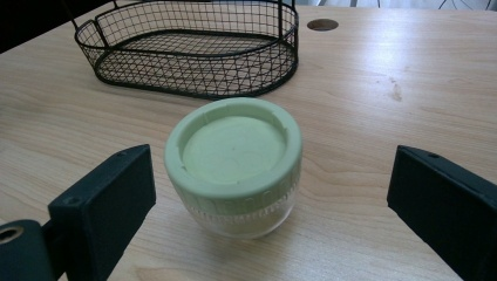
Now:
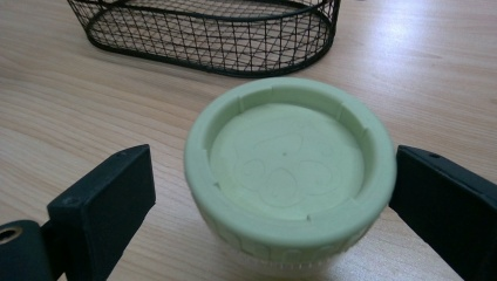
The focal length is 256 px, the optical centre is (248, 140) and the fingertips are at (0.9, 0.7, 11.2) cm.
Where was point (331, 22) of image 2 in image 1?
[295, 51]
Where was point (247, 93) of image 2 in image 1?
[209, 110]
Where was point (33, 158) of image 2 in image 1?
[53, 172]
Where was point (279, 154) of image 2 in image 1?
[230, 149]
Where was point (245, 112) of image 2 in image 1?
[210, 123]
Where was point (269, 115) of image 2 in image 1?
[226, 124]
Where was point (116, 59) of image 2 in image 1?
[120, 91]
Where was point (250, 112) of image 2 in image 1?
[213, 123]
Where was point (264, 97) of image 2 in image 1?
[222, 112]
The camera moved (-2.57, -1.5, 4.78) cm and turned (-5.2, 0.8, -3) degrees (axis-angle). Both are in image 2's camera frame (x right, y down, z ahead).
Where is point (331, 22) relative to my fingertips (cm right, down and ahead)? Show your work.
Same point in image 1: (295, 51)
Lens distortion: small
Without the rotation = (295, 51) rotated by (5.2, -0.8, 3) degrees = (298, 27)
Disparity in x = 298 - 331 = -33 px
Pixels from centre = 298 - 248 = 50 px
Depth = (focal length · move right - pixels from centre · move ahead) / disparity = (256 · (-2.57) - 50 · 4.78) / (-33) = (-657.92 - 239) / (-33) = -896.92 / (-33) = 27.2 cm
Right of the camera = (x - centre x) · depth / focal length = (331 - 248) · 27.2 / 256 = 8.8 cm
Down from the camera = (y - centre y) · depth / focal length = (22 - 140) · 27.2 / 256 = -12.5 cm
From the fingertips = (right, down, depth) - fingertips = (8.8, -12.5, 27.2) - (0.9, 0.7, 11.2) = (7.9, -13.2, 16.0) cm
Between the fingers? no
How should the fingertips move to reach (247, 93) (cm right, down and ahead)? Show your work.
Same point in image 1: (209, 110)
Lens distortion: small
Without the rotation = (209, 110) rotated by (5.2, -0.8, 3) degrees = (207, 84)
Disparity in x = 207 - 247 = -40 px
Pixels from centre = 207 - 248 = -41 px
Depth = (focal length · move right - pixels from centre · move ahead) / disparity = (256 · (-2.57) - (-41) · 4.78) / (-40) = (-657.92 - (-195.98)) / (-40) = -461.94 / (-40) = 11.5 cm
Right of the camera = (x - centre x) · depth / focal length = (247 - 248) · 11.5 / 256 = 0.0 cm
Down from the camera = (y - centre y) · depth / focal length = (93 - 140) · 11.5 / 256 = -2.1 cm
From the fingertips = (right, down, depth) - fingertips = (0.0, -2.1, 11.5) - (0.9, 0.7, 11.2) = (-0.9, -2.8, 0.3) cm
Between the fingers? no
